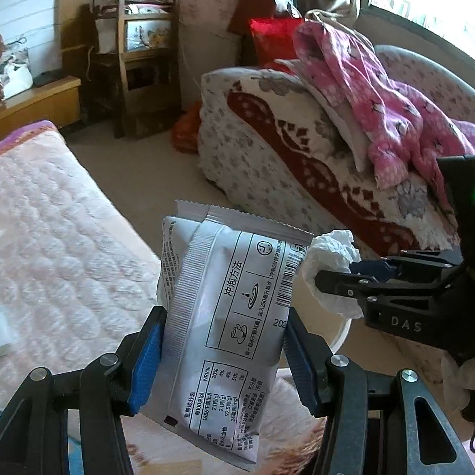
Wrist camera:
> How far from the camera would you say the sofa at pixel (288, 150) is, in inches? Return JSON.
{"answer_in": 24.1}
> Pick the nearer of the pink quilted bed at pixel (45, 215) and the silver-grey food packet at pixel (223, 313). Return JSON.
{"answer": "silver-grey food packet"}
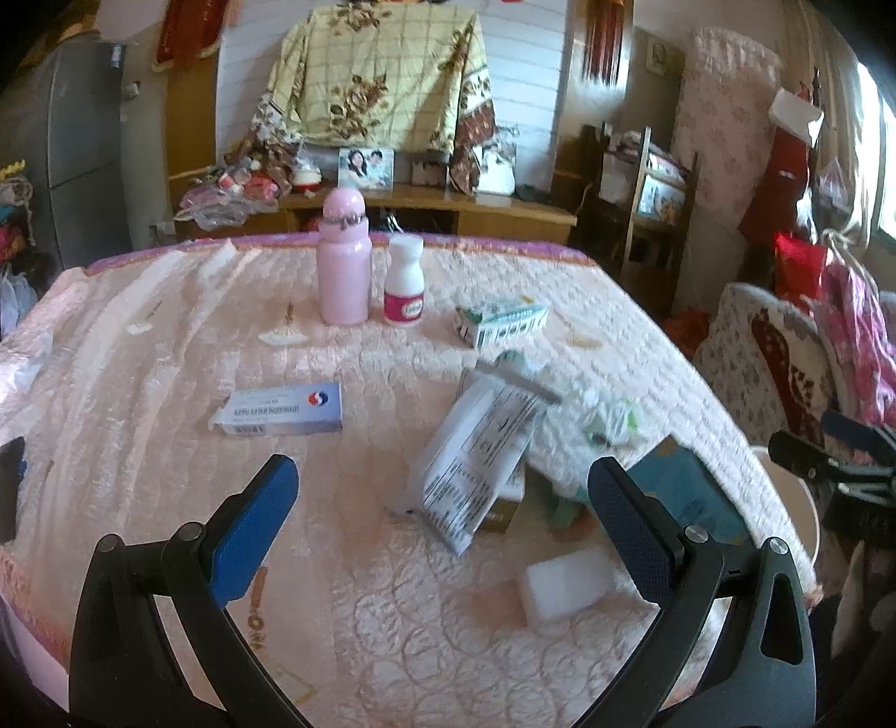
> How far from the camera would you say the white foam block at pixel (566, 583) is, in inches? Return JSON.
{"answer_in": 6.6}
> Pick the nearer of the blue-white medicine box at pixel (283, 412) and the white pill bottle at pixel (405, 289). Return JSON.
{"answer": "blue-white medicine box"}
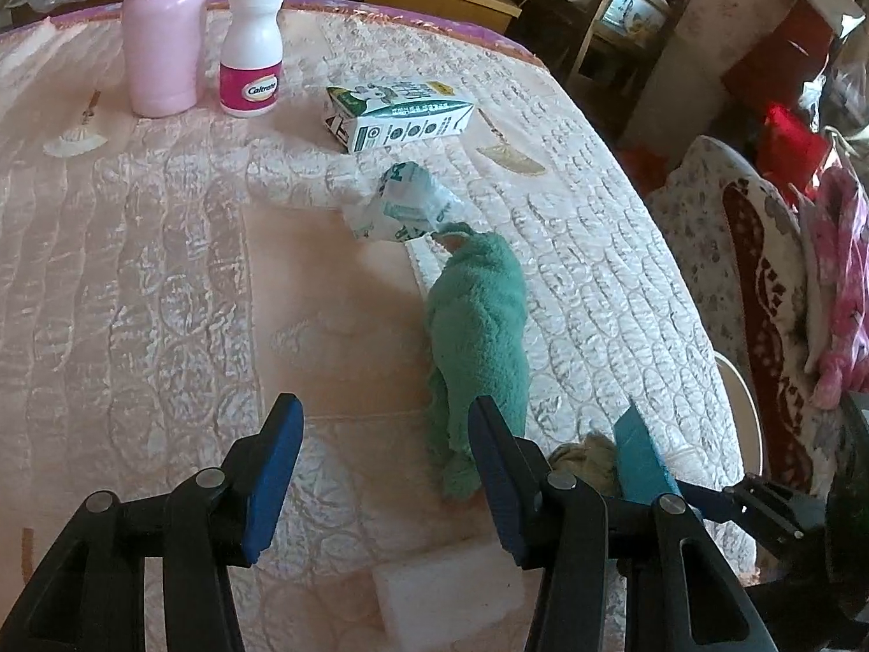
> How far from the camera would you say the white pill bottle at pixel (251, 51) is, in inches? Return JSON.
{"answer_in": 8.9}
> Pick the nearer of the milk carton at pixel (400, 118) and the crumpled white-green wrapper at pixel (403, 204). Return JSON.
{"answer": "crumpled white-green wrapper"}
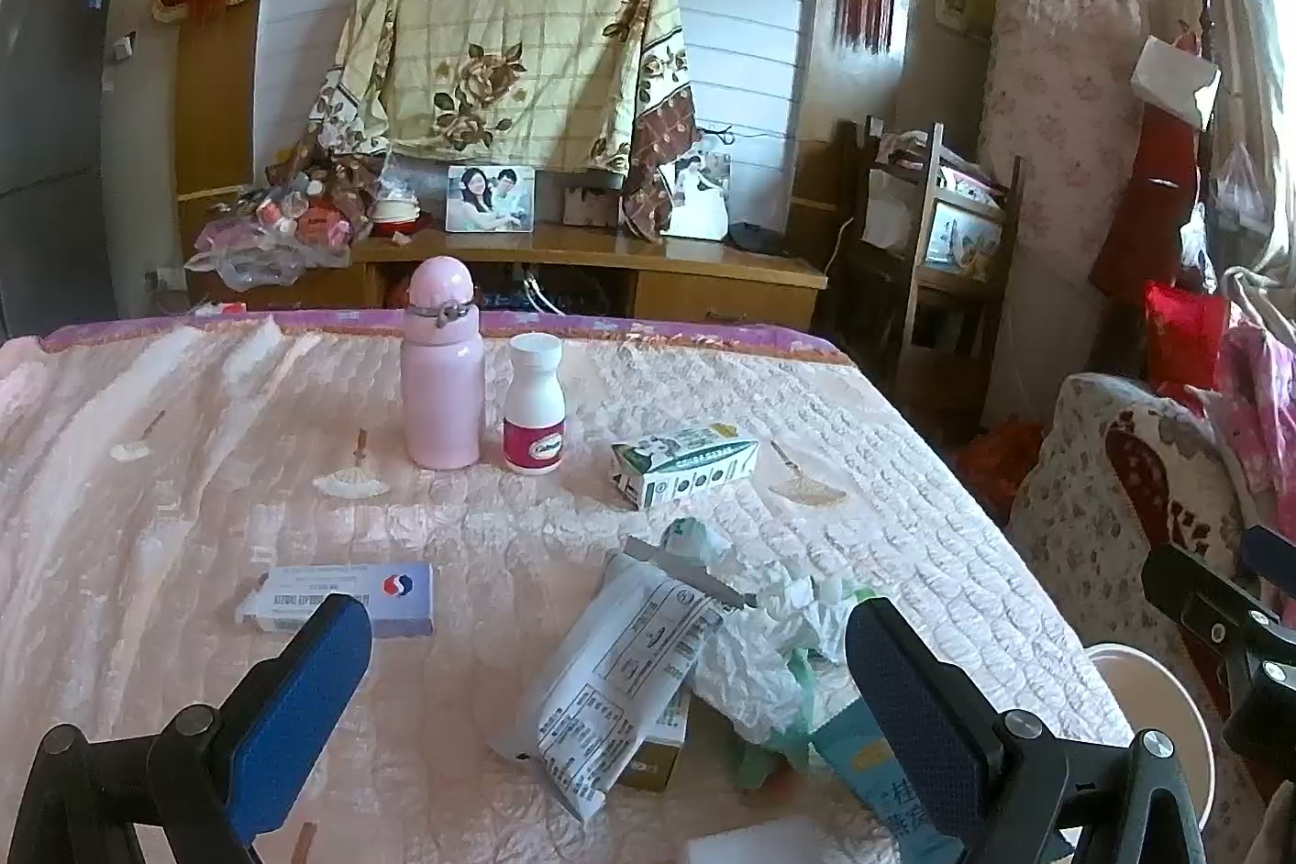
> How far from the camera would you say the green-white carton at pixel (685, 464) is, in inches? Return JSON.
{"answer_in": 16.8}
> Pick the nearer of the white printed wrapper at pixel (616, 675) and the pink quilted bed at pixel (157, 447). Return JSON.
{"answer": "white printed wrapper"}
